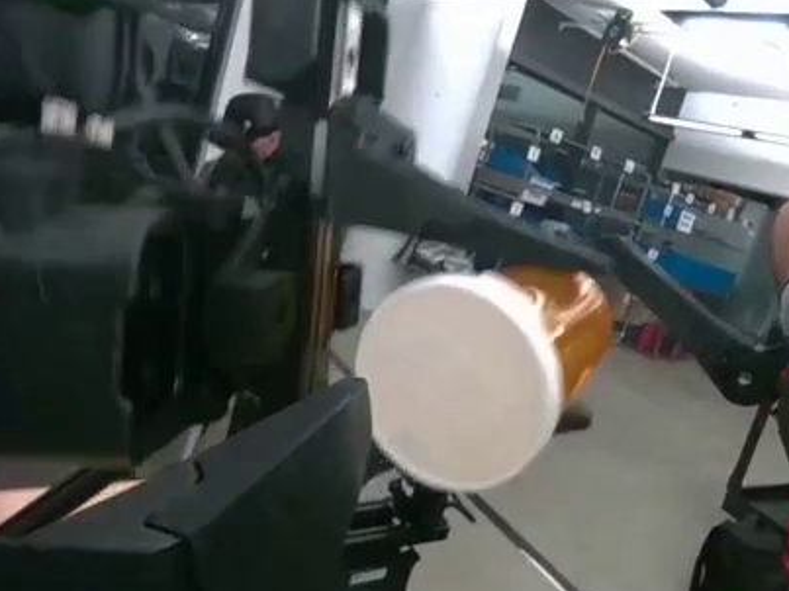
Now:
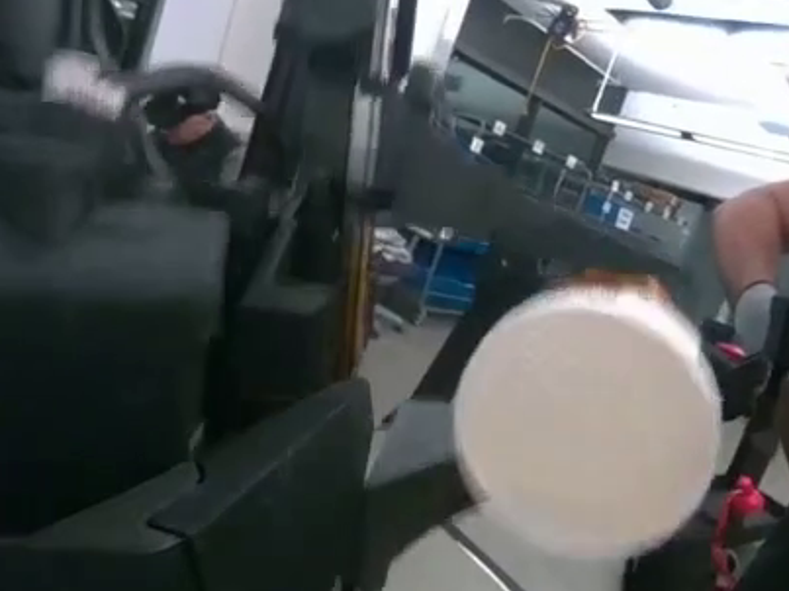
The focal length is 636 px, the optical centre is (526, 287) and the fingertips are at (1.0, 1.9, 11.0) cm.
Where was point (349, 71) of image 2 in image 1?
[305, 101]
